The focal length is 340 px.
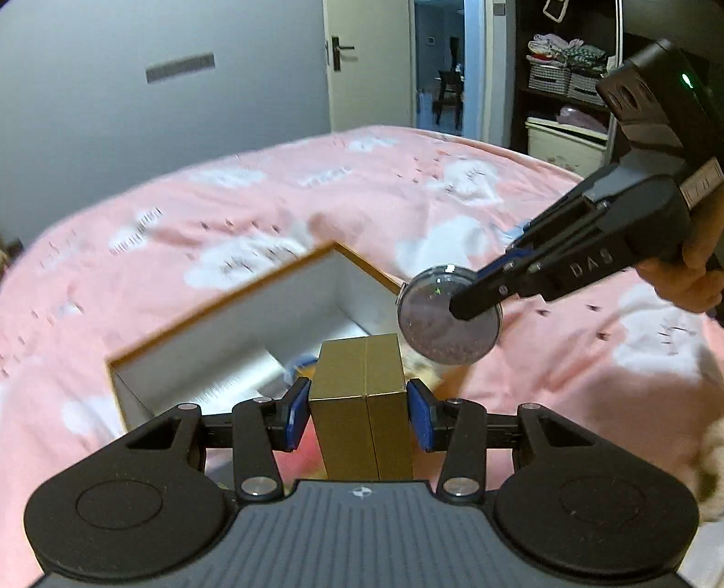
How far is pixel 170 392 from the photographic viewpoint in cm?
34.5

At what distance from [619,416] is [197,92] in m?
2.318

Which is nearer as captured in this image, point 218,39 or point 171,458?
point 171,458

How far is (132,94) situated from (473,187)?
196.0cm

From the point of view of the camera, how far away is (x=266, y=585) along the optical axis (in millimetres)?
35

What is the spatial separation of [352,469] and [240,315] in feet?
0.892

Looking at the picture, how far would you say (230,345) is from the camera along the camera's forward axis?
15.00 inches

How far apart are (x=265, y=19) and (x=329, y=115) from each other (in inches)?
34.50

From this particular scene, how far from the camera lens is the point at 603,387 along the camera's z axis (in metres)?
0.253

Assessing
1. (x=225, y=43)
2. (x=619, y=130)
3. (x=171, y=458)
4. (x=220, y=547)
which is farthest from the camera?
(x=225, y=43)

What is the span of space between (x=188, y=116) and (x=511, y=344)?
214.6 cm

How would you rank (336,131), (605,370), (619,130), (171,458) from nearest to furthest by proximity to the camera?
(171,458) < (605,370) < (619,130) < (336,131)

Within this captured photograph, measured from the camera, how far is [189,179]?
88.8 cm

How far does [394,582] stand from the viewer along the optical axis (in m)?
0.037

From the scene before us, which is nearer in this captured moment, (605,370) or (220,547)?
(220,547)

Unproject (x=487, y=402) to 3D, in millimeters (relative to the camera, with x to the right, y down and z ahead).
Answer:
(143, 123, 358)

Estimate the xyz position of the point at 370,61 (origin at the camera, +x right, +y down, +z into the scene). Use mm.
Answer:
(66, -1731, 2129)

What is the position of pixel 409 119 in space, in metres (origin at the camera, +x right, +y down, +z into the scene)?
(0.403, -1.490, 2.644)

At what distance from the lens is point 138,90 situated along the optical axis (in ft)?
4.684

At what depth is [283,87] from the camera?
195.6 cm

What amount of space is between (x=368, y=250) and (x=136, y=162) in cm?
190.8

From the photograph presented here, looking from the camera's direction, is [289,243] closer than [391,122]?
Yes

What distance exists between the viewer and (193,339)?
333mm
